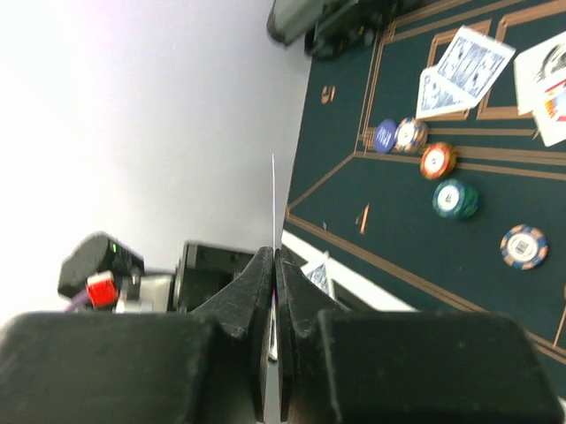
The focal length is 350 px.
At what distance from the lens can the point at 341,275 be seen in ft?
1.951

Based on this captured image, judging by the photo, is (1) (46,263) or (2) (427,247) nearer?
(2) (427,247)

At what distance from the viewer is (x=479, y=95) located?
15.41 inches

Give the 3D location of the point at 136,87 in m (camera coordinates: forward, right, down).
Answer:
(0.657, -0.274, -0.235)

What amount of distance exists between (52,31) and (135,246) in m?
0.411

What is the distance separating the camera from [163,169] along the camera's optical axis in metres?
0.711

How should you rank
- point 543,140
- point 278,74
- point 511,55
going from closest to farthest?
1. point 543,140
2. point 511,55
3. point 278,74

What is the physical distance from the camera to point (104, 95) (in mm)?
638

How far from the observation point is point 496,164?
0.368 meters

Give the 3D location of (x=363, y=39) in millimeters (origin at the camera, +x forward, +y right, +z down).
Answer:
(592, 140, -294)

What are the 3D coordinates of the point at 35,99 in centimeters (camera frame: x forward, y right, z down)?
(59.3, -42.3, -19.2)

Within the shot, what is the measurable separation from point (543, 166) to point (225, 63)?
59.4 centimetres

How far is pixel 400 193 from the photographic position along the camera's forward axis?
489 millimetres

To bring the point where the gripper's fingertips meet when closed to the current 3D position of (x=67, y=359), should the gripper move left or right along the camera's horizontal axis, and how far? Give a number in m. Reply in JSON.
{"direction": "left", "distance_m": 0.016}

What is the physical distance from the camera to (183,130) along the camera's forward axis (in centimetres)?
71.1

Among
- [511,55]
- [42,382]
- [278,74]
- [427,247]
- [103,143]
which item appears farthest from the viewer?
[278,74]

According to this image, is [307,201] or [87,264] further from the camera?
[307,201]

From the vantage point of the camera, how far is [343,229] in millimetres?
602

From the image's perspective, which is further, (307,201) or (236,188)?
(236,188)

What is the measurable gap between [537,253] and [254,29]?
653 mm

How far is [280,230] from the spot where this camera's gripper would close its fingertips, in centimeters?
67.8

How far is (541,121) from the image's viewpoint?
1.088 ft

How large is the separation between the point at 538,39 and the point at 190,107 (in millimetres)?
571

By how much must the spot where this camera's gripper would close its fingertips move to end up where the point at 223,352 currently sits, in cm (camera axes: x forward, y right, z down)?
(-10.7, -0.4, -0.1)

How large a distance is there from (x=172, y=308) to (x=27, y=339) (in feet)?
1.018

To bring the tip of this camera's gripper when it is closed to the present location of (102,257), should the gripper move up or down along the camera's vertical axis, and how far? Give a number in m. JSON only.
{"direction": "down", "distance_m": 0.026}

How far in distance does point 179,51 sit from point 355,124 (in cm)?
37.3
